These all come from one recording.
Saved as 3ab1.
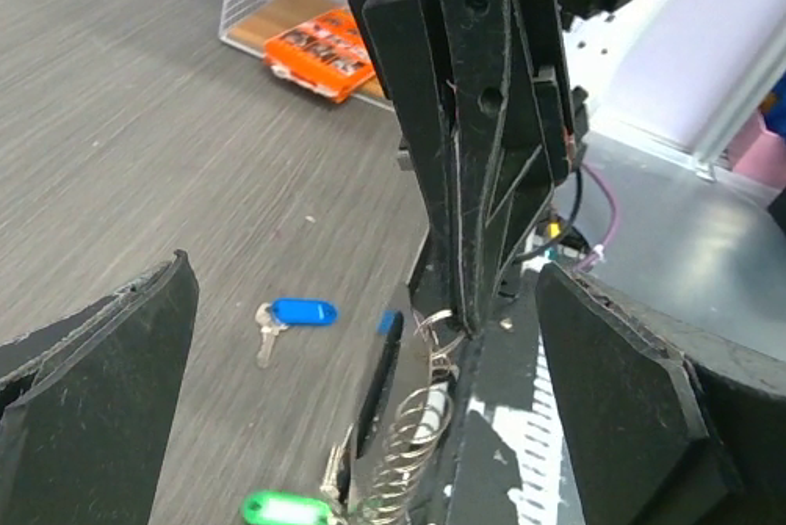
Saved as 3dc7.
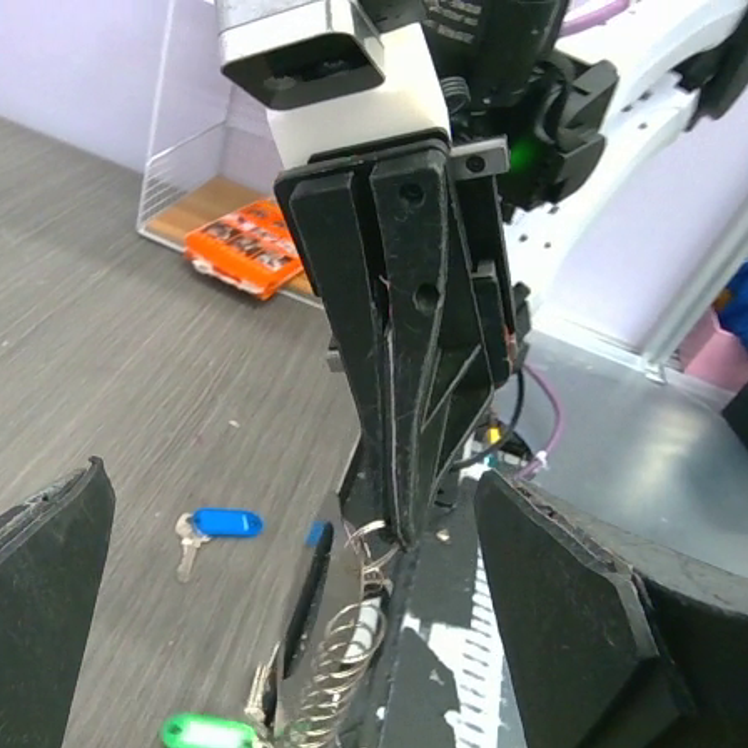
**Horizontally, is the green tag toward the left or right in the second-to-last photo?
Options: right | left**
left

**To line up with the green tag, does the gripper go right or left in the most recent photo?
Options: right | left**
left

